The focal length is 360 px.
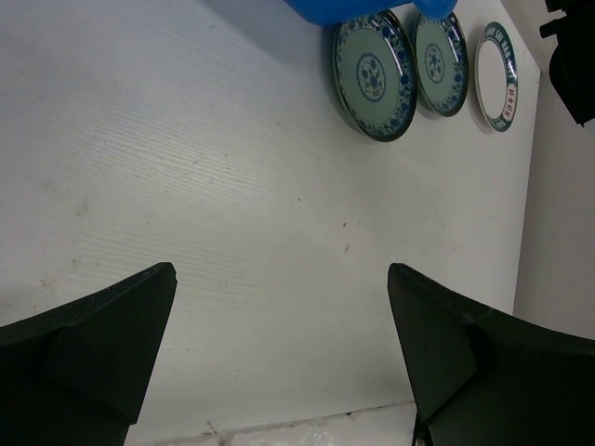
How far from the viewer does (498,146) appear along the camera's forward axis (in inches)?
26.18

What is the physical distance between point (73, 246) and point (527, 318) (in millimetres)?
847

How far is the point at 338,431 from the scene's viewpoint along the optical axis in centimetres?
38.8

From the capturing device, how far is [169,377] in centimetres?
26.4

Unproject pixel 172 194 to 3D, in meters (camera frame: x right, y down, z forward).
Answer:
(-0.092, -0.024, 0.261)

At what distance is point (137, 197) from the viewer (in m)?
0.245

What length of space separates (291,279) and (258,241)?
0.052m

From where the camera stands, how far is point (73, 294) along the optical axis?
22.2 centimetres

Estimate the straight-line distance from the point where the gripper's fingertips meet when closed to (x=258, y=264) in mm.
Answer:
167

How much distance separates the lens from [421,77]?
0.472 metres

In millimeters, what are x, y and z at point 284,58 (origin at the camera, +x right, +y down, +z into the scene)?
(-14, -153, 326)

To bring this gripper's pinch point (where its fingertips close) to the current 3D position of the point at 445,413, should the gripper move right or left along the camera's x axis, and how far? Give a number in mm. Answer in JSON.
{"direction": "right", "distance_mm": 44}

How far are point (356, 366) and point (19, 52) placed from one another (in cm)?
39.4

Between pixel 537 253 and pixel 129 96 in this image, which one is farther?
pixel 537 253

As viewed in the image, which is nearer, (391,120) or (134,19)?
(134,19)

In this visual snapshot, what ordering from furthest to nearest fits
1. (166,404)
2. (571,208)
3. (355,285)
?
(571,208), (355,285), (166,404)

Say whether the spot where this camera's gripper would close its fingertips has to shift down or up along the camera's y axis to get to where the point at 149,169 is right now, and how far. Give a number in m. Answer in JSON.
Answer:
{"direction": "up", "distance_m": 0.057}

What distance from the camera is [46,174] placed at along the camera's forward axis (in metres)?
0.211

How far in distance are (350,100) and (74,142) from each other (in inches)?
10.20

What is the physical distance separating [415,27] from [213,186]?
1.144ft

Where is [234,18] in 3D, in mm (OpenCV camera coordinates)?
(-53, -170, 291)

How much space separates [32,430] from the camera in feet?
0.230

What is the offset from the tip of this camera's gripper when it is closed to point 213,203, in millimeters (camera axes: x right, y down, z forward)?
(-62, -36, 134)

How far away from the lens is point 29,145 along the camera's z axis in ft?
0.673

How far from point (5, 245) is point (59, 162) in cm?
5.5

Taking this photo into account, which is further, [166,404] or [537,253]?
[537,253]

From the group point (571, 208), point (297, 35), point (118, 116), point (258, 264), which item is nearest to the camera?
point (118, 116)
